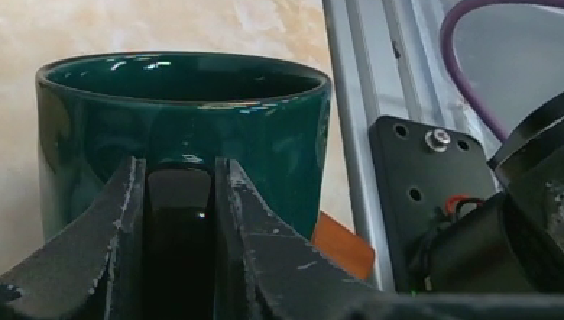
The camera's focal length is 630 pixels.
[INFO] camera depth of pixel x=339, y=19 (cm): 40.5
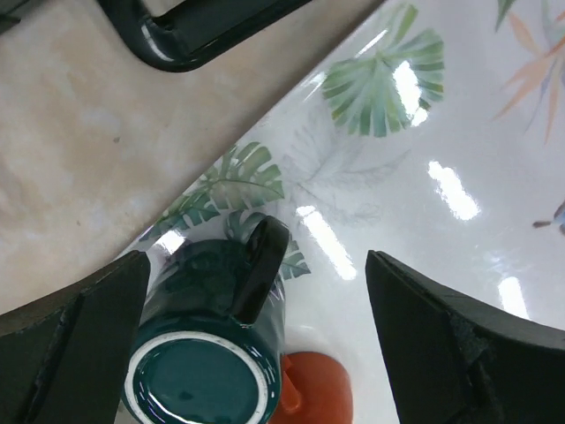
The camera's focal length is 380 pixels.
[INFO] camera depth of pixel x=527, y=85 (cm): 22.6
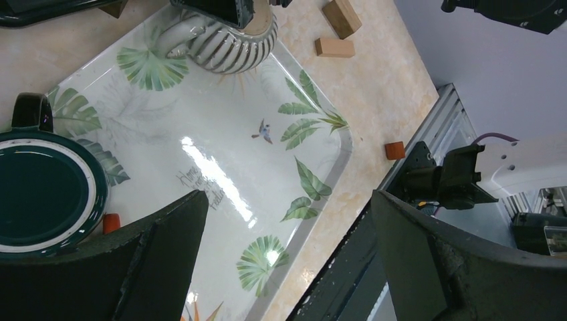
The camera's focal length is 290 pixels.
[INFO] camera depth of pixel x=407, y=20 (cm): 64.5
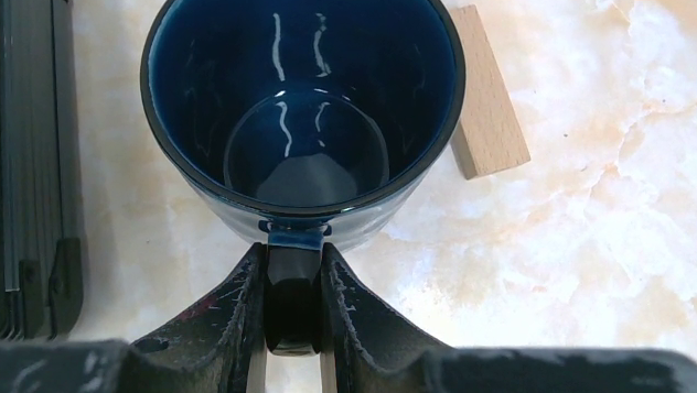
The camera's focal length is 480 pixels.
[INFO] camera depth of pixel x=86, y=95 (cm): 21.5
